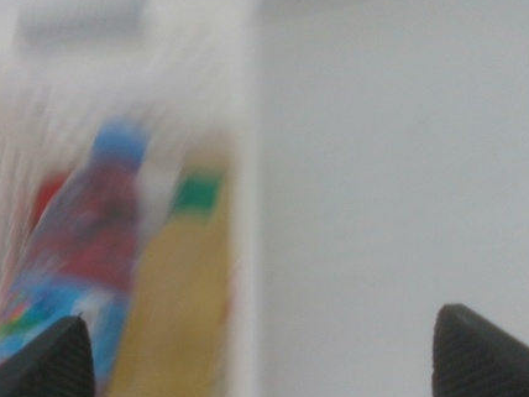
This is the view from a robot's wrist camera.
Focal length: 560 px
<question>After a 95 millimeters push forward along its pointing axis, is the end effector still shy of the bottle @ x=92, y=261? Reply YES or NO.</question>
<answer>YES.</answer>
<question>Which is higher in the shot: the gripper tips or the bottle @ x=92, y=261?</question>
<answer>The bottle @ x=92, y=261.</answer>
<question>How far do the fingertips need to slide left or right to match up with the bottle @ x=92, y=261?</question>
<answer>Left 8.9 centimeters.</answer>
